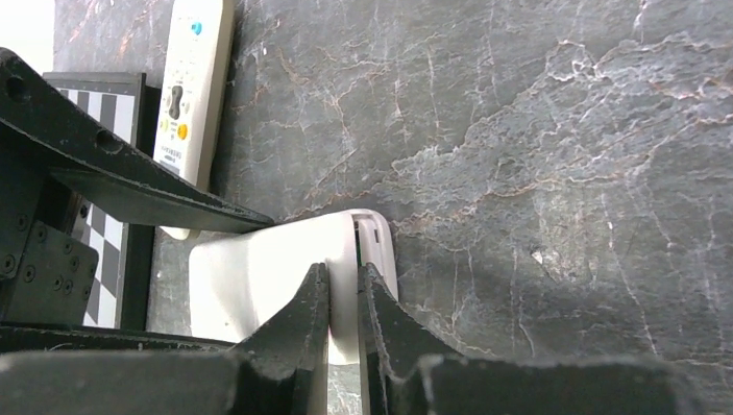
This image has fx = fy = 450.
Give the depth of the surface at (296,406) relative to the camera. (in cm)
About 6.1 centimetres from the camera.
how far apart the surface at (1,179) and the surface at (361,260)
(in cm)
roughly 12.0 centimetres
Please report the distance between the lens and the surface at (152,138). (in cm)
Estimated at 29.5 centimetres.
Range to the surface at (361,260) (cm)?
Looks like 15.1 centimetres.
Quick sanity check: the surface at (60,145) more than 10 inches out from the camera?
No
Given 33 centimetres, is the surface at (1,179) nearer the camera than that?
Yes
